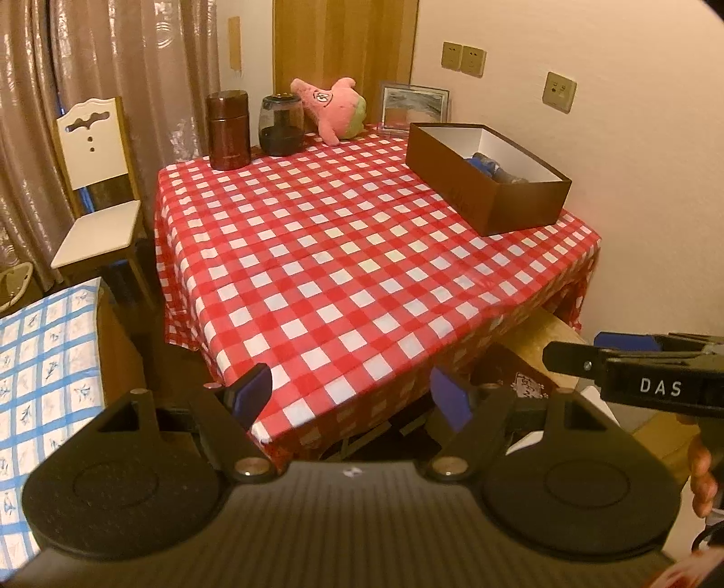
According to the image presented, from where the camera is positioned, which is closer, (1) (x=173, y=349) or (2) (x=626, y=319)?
(2) (x=626, y=319)

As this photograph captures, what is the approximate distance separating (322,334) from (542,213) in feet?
1.766

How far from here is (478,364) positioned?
0.764m

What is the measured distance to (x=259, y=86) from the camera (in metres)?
0.903

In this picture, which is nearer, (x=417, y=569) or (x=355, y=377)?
(x=417, y=569)

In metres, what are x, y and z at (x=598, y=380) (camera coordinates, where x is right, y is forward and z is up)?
(0.126, 0.133, -0.047)

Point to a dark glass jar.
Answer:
(281, 125)

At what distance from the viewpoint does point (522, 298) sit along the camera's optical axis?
497mm

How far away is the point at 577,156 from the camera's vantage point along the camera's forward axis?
0.653 m

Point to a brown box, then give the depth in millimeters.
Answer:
(484, 195), 575 millimeters

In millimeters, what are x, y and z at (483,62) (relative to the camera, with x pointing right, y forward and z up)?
(380, 755, 646)

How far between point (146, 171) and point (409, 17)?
1382 mm

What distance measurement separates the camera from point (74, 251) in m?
1.029

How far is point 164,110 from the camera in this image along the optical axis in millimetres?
1309

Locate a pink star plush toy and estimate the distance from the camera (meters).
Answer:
(333, 109), 0.844 meters

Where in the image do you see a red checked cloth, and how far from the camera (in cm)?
(340, 235), 59.3 cm

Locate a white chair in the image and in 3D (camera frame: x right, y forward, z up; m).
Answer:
(97, 190), at (-1.294, 1.314, 0.495)

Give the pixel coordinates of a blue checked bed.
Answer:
(41, 362)

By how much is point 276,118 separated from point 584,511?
91.4cm

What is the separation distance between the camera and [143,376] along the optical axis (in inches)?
42.89

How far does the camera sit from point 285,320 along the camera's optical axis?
44.4 cm

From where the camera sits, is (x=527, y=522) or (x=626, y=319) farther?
(x=626, y=319)

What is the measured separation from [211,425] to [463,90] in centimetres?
108.5
